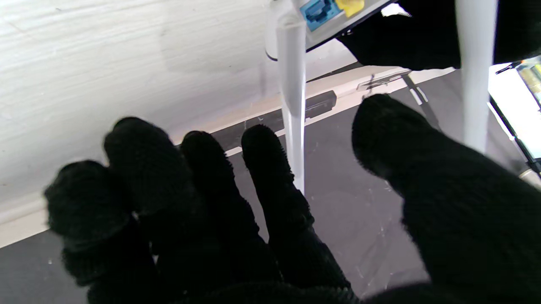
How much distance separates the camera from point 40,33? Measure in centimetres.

13.8 cm

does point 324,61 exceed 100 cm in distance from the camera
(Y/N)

N

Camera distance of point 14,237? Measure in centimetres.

38.3 cm

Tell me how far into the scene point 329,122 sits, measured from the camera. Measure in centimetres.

57.3 cm

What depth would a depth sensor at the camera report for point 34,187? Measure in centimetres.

34.2 cm

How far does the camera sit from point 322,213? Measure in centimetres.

51.4 cm

